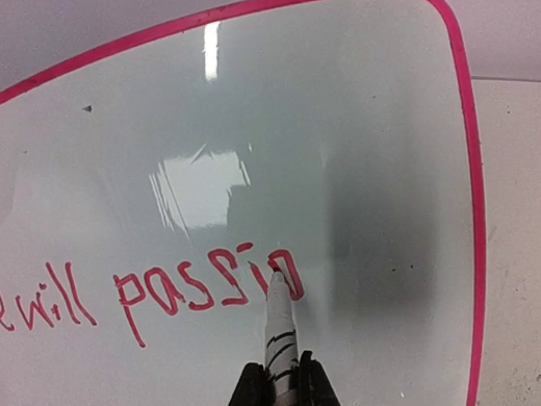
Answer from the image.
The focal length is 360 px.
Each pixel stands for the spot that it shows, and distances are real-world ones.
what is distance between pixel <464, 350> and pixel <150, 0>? It comes to 57.8 centimeters.
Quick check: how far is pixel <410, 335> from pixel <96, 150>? It comes to 16.9 centimeters.
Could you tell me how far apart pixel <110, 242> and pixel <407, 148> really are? I'd say 13.6 centimeters.
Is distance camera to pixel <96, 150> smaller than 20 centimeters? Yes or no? Yes
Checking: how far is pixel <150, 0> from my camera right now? About 47.3 centimeters.
